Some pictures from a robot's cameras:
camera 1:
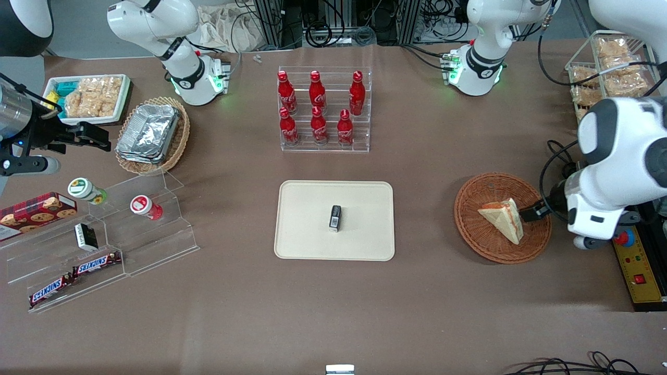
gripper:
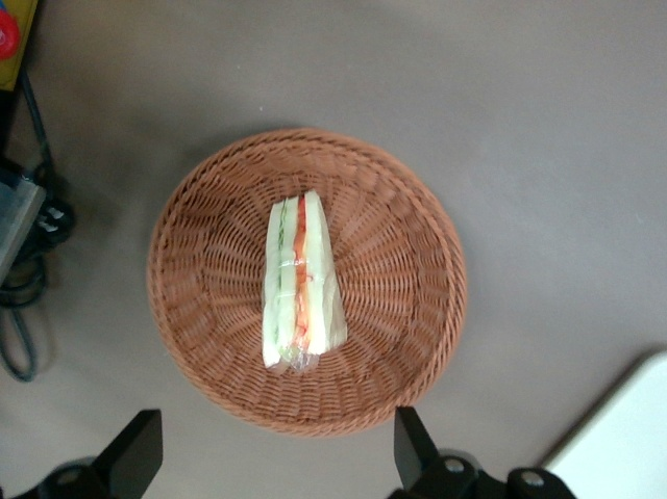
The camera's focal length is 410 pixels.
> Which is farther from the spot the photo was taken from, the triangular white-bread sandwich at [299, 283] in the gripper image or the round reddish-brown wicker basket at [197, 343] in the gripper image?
The round reddish-brown wicker basket.
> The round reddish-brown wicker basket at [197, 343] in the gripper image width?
29.1 cm.
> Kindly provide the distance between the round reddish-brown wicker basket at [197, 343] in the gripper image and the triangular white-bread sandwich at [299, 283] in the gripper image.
15.9 cm.
